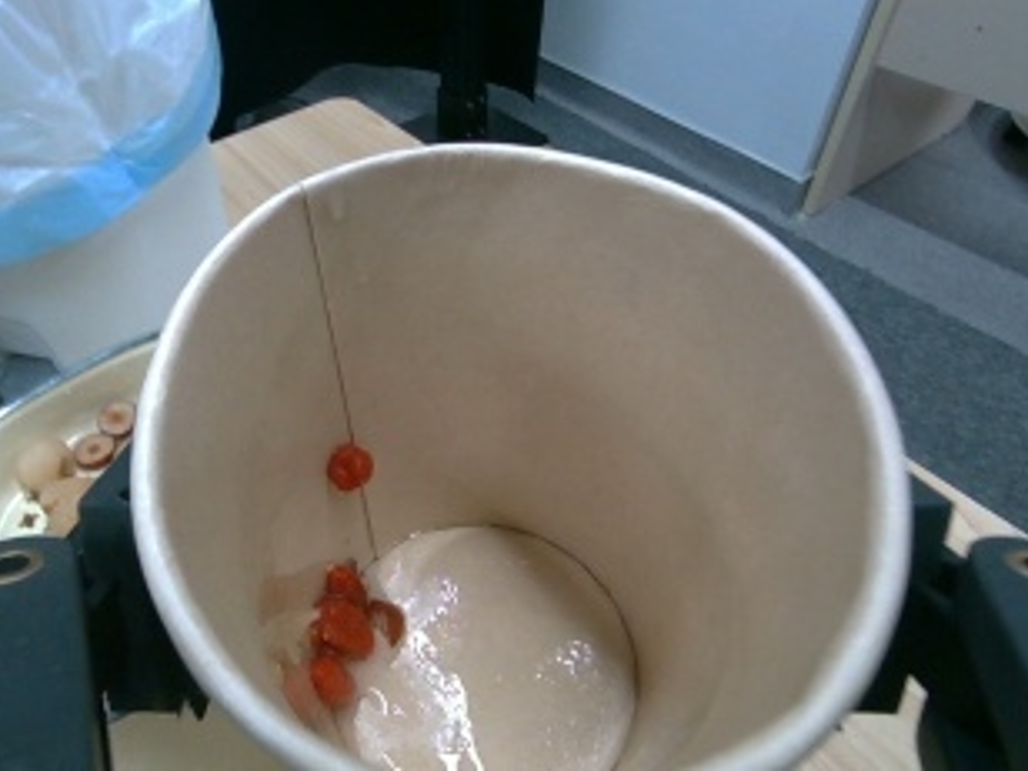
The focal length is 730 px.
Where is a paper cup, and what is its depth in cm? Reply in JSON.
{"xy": [592, 368], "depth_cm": 11.8}
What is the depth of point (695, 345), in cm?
9.5
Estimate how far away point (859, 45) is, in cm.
127.2
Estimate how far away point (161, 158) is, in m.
0.367
